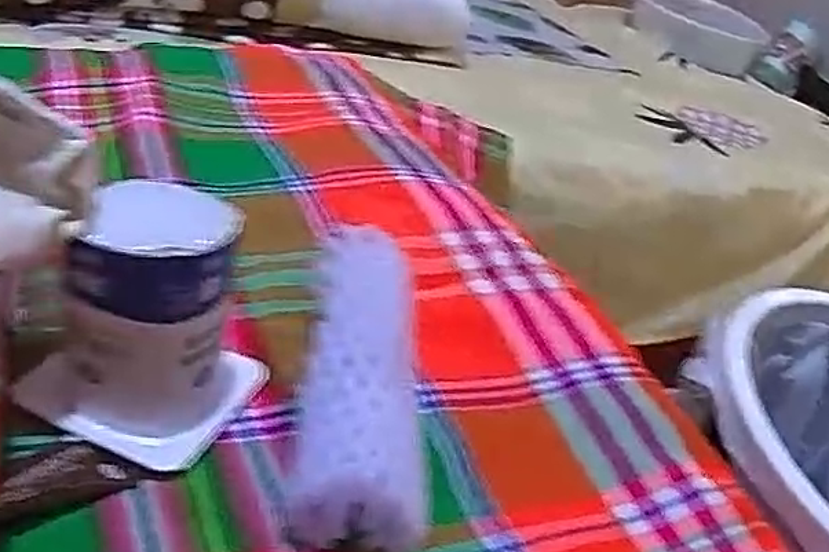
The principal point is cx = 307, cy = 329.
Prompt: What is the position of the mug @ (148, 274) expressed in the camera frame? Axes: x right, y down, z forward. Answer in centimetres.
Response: (-4.0, -2.6, 21.5)

